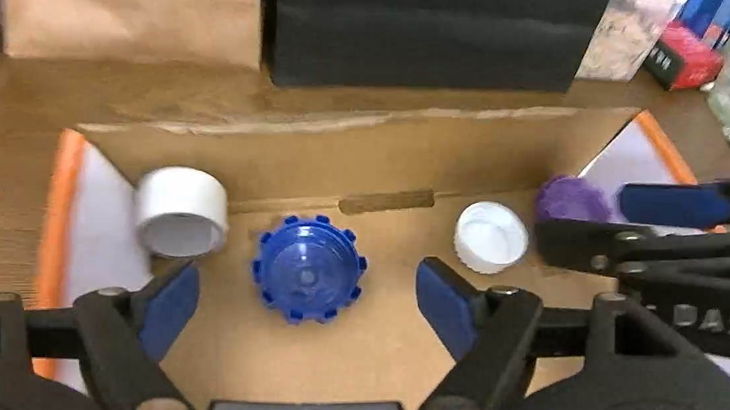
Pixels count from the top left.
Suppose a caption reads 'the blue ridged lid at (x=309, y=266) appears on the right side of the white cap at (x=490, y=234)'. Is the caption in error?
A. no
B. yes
B. yes

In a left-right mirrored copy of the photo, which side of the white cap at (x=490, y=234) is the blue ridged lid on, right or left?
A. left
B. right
B. right

